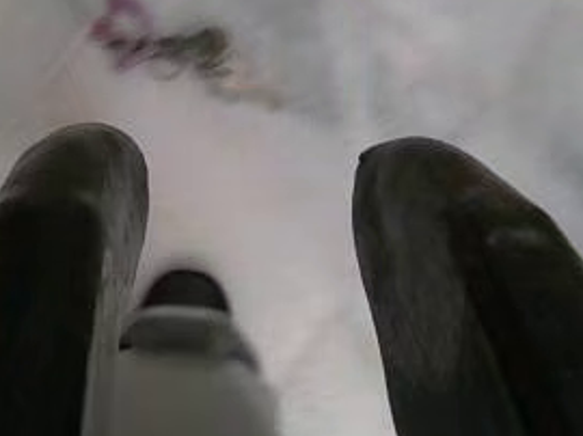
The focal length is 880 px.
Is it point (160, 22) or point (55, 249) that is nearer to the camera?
point (55, 249)

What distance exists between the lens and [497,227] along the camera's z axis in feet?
0.25

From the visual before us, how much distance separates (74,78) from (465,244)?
0.59 meters

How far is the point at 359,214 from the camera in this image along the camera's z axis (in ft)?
0.34

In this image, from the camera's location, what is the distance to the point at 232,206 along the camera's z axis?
0.65m

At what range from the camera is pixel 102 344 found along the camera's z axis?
6.5 centimetres

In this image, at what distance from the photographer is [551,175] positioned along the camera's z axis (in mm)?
680

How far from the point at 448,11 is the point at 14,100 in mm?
335

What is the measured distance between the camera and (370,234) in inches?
3.89

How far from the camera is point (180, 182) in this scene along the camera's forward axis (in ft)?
2.11

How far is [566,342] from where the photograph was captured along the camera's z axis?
65 millimetres

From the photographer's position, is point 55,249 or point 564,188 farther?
point 564,188

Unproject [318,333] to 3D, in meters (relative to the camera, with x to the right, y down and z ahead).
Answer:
(0.018, 0.084, 0.663)

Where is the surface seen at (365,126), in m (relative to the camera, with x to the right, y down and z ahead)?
(0.054, -0.069, 0.658)

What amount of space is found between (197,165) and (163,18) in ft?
0.37

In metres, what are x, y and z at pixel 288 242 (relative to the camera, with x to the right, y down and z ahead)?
(-0.005, 0.018, 0.656)

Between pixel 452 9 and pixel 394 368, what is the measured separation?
1.991 feet

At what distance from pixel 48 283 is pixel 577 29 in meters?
0.67

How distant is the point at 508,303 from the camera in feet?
0.22

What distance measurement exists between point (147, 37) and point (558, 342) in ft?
1.96

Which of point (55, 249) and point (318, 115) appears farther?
point (318, 115)
